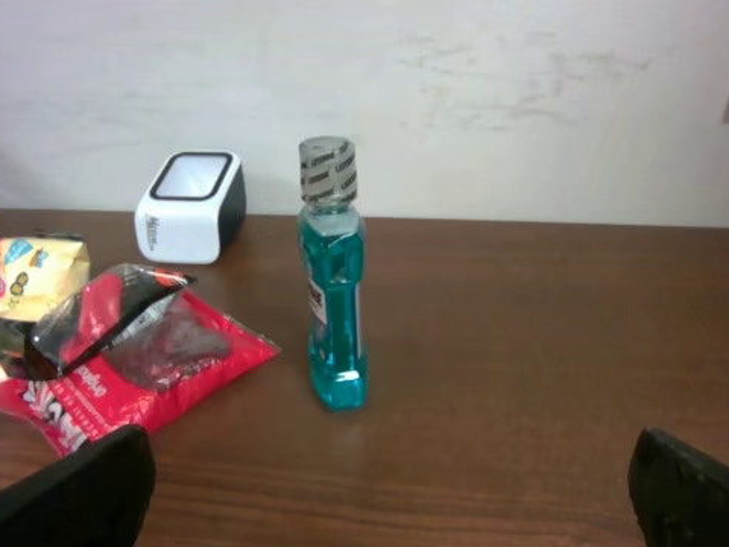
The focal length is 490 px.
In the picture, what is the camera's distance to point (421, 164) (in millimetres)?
597

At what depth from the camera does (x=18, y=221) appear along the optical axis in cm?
66.0

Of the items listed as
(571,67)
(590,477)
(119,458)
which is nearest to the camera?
(119,458)

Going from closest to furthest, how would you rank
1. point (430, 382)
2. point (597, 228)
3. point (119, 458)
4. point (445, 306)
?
point (119, 458), point (430, 382), point (445, 306), point (597, 228)

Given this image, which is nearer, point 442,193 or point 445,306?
point 445,306

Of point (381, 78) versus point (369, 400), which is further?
point (381, 78)

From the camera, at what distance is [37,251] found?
414 mm

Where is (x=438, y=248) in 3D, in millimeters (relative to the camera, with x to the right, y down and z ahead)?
(84, -28, 555)

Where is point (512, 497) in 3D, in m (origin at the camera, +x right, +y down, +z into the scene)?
(0.085, 0.128, 0.276)

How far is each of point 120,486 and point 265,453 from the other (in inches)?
9.39

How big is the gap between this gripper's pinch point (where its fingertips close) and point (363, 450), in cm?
22.9

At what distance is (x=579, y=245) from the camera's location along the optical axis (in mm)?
554

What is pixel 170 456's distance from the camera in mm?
312

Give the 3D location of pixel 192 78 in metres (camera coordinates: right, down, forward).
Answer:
(-0.200, -0.227, 0.581)

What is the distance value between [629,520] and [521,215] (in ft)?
1.354

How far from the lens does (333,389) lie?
32.9 centimetres

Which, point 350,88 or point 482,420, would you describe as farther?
point 350,88

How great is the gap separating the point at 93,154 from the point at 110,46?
14.0 centimetres

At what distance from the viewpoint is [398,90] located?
21.95 inches

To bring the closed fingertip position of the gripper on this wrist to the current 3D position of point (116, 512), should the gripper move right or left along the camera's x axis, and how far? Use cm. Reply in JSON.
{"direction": "left", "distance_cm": 4.7}

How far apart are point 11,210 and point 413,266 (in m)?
0.568

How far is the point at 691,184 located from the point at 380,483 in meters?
0.524

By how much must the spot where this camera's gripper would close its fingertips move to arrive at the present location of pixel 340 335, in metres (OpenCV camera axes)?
(-0.019, 0.004, 0.215)

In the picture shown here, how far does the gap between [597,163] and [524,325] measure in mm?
267

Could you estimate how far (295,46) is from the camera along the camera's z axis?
54.9cm

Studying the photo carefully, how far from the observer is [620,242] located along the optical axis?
555 mm

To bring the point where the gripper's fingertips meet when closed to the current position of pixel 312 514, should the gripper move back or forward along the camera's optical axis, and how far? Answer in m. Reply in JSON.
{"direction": "forward", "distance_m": 0.178}
